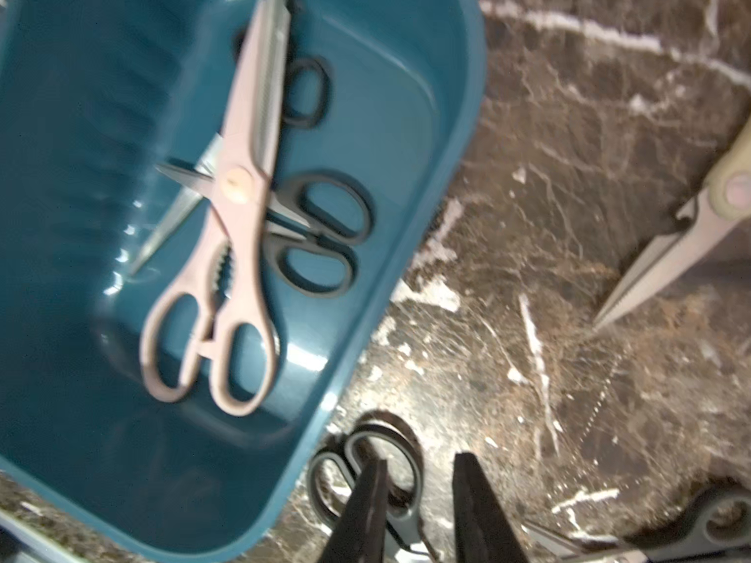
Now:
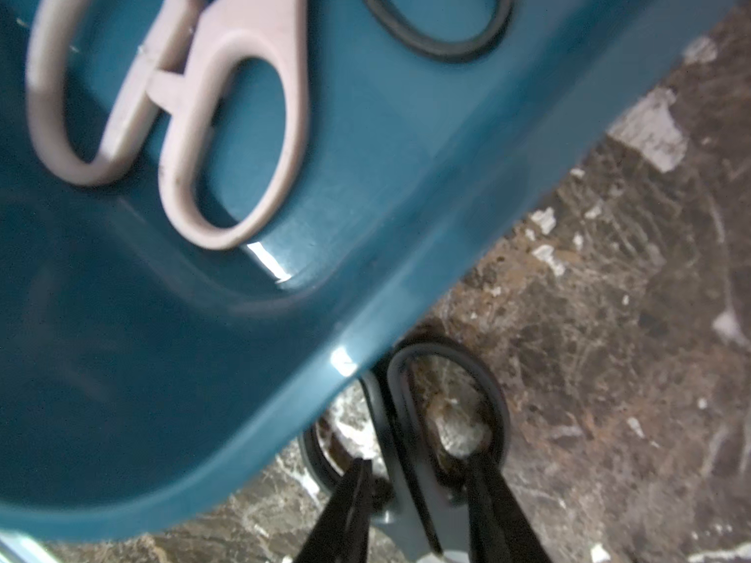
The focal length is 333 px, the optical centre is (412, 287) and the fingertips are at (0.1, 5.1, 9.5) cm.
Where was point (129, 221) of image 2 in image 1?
[198, 412]
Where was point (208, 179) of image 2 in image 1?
[234, 379]
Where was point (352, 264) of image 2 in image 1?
[312, 398]
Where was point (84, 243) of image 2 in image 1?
[180, 432]
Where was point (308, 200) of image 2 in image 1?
[285, 374]
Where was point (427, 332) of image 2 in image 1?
[364, 423]
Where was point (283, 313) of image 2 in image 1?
[288, 434]
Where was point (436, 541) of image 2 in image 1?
[401, 540]
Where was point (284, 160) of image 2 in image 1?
[269, 364]
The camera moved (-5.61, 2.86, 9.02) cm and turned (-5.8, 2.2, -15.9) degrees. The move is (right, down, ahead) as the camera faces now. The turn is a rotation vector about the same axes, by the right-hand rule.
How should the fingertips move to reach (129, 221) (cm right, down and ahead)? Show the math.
Match in image 1: (198, 412)
Lens distortion: small, but non-square pixels can throw off triangulation
Depth by eye ≈ 10.1 cm
Right of the camera = (x − centre x) × depth ÷ focal length = (129 − 412) × 10.1 ÷ 333 = -8.6 cm
Down from the camera = (y − centre y) × depth ÷ focal length = (221 − 287) × 10.1 ÷ 333 = -2.0 cm
Offset = (right, down, depth) − fingertips = (-8.6, -2.0, 10.1) − (0.1, 5.1, 9.5) = (-8.7, -7.1, 0.6) cm
Between the fingers? no
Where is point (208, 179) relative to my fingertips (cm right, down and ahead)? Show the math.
Match in image 1: (234, 379)
Lens distortion: small, but non-square pixels can throw off triangulation
Depth by eye ≈ 9.8 cm
Right of the camera ≈ -6.0 cm
Down from the camera ≈ -2.9 cm
Offset = (right, down, depth) − fingertips = (-6.0, -2.9, 9.8) − (0.1, 5.1, 9.5) = (-6.1, -8.0, 0.3) cm
Between the fingers? no
